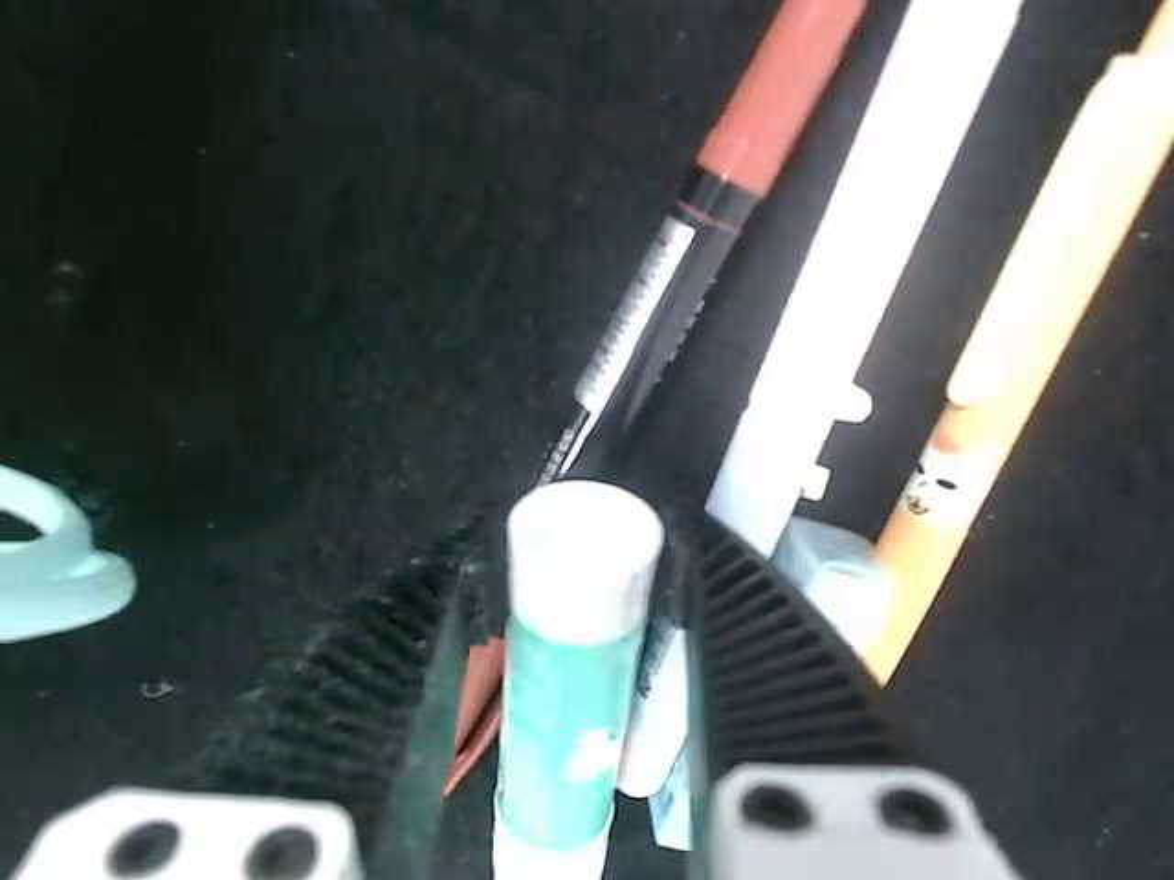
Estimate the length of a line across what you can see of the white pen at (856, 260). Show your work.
Real span ~ 1.3 cm
Edges: (811, 243), (900, 278)
Span in the image = sqrt((900 - 811)**2 + (278 - 243)**2) = 96 px
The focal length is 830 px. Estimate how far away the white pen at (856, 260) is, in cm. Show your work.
Distance from the camera = focal length * real span / span in the image = 830 * 1.3 / 96 = 11.2 cm
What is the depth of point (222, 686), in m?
0.15
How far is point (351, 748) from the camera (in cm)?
8.7
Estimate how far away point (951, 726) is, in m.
0.16
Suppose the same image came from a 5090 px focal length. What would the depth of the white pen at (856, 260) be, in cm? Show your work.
Distance from the camera = focal length * real span / span in the image = 5090 * 1.3 / 96 = 68.9 cm
